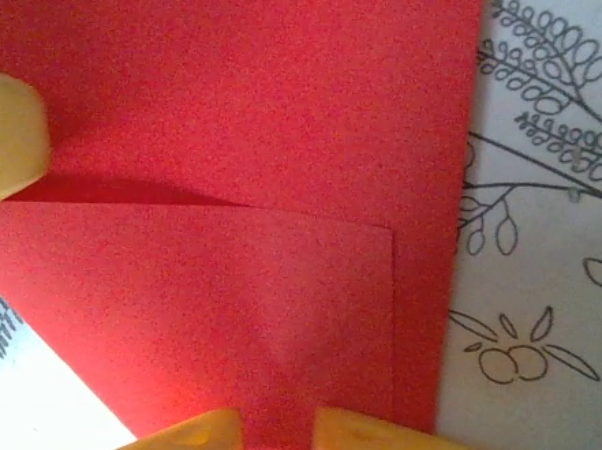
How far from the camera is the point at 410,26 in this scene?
70mm

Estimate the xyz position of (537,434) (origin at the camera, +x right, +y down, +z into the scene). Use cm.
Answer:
(3.2, 2.8, 7.2)

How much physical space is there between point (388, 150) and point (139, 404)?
0.07 m

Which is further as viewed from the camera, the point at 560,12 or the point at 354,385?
the point at 354,385

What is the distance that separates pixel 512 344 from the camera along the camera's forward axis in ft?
0.24

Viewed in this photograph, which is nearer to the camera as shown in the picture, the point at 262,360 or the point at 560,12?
the point at 560,12

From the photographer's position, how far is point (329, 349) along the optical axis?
84 mm

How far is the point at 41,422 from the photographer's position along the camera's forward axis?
6.05 inches

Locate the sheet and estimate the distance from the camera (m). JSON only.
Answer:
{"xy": [205, 55], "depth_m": 0.086}

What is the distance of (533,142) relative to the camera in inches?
2.60

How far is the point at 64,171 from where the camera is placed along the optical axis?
10.6cm

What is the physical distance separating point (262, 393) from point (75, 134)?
2.44 inches

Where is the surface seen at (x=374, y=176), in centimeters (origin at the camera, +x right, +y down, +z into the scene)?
(1.0, -0.7, 7.5)

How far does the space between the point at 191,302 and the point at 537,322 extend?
56 mm

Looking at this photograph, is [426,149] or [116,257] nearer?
[426,149]

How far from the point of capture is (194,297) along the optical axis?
9.5 cm

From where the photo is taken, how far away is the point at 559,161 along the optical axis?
6.5 centimetres

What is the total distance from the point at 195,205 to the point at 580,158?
58 millimetres
